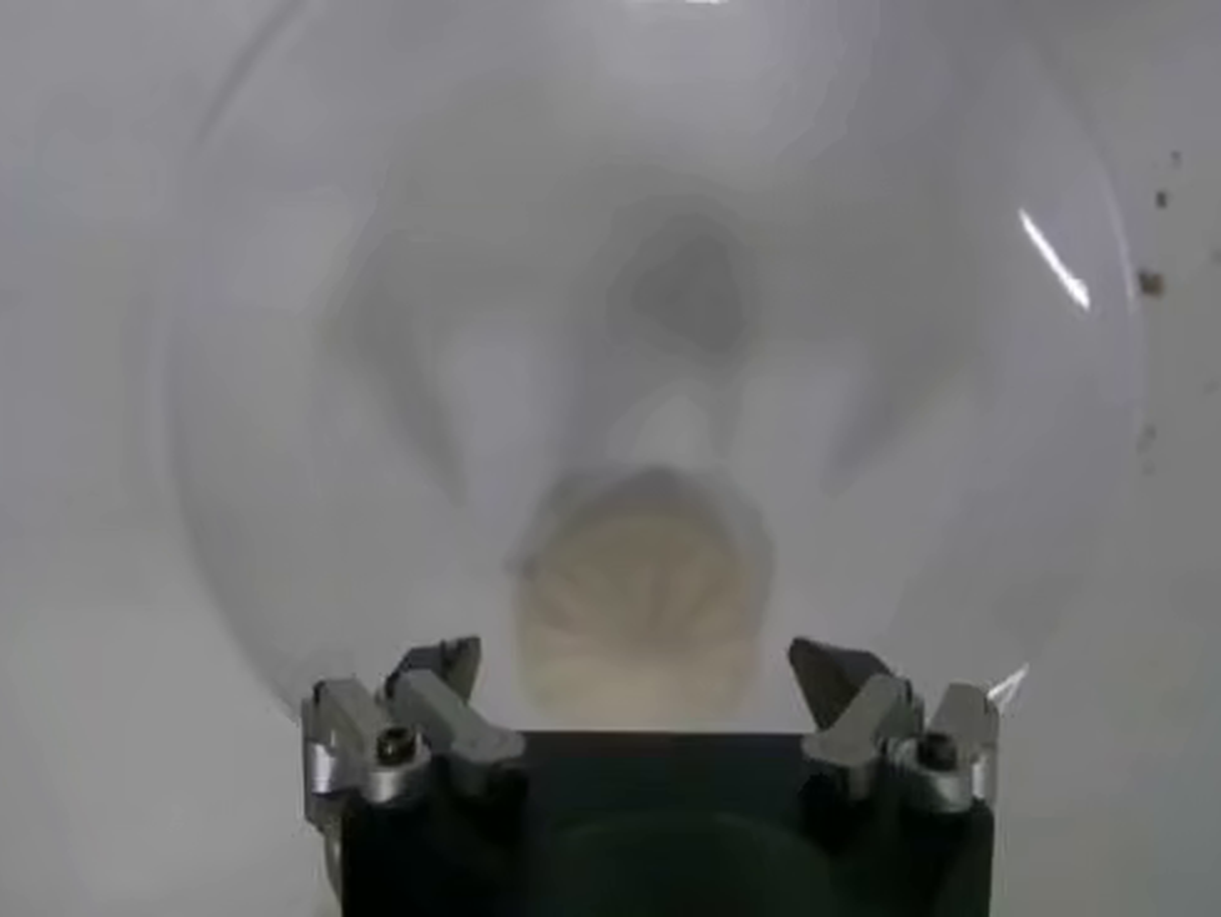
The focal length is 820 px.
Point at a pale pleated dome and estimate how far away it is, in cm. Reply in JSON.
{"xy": [641, 596], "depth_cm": 27.7}
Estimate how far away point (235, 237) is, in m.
0.250
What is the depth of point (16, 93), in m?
0.257
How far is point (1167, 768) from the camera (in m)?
0.325
